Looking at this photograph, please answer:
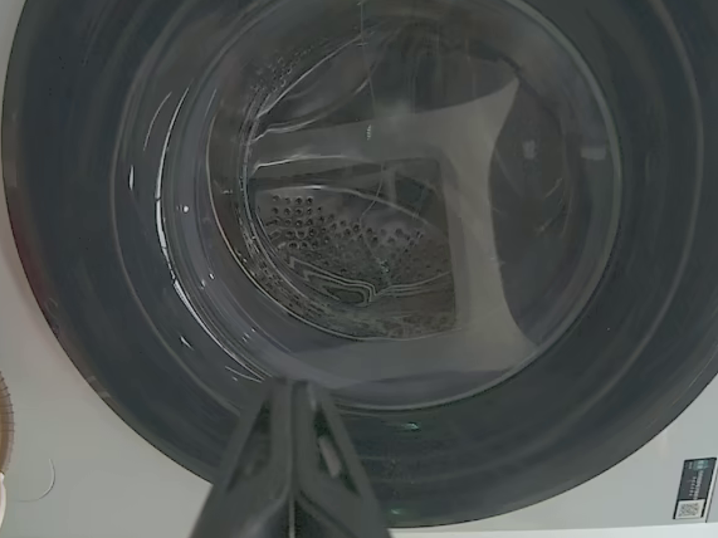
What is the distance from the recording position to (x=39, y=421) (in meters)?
0.489

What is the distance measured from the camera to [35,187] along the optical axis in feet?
1.160

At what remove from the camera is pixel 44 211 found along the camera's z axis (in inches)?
14.20

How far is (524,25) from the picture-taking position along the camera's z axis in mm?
366

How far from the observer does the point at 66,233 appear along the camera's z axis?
1.214 feet

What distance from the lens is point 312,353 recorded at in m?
0.465

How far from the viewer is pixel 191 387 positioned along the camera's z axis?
0.424 meters

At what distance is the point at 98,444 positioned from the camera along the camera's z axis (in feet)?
1.638

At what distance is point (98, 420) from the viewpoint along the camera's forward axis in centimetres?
48.6
